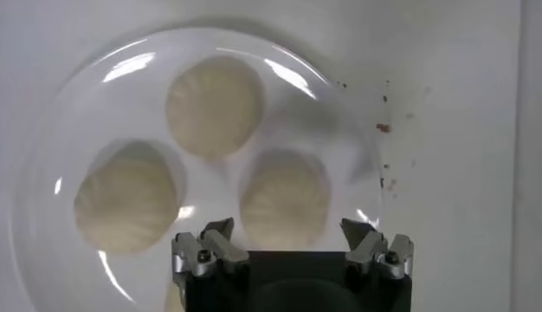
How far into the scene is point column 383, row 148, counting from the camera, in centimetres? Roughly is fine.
approximately 27 centimetres
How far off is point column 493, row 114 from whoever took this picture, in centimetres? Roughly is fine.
approximately 28 centimetres
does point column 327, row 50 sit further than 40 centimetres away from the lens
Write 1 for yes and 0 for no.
0
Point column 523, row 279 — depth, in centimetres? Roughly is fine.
approximately 28 centimetres
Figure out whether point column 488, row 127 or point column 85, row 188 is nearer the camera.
point column 85, row 188
